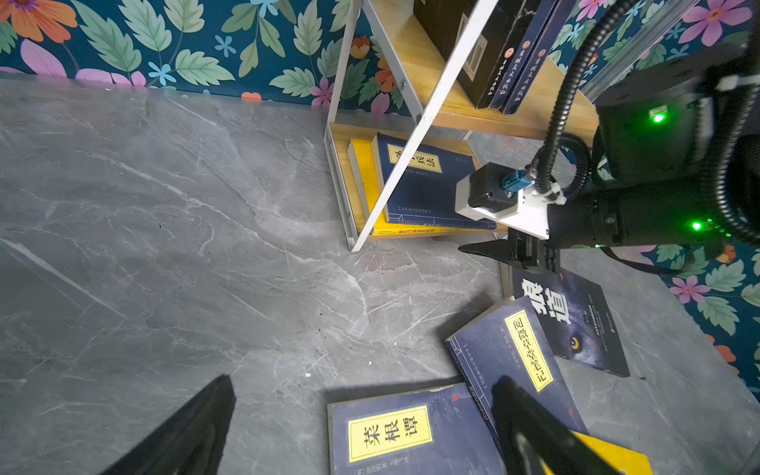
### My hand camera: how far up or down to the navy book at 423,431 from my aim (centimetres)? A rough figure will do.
20 centimeters down

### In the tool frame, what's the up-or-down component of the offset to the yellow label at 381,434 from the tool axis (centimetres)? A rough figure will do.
19 centimeters down

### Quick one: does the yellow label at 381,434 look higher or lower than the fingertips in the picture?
lower

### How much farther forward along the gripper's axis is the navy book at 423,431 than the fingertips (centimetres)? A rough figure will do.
approximately 10 centimeters

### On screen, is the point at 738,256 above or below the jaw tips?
above

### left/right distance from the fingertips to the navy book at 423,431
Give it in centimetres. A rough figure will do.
6 centimeters right

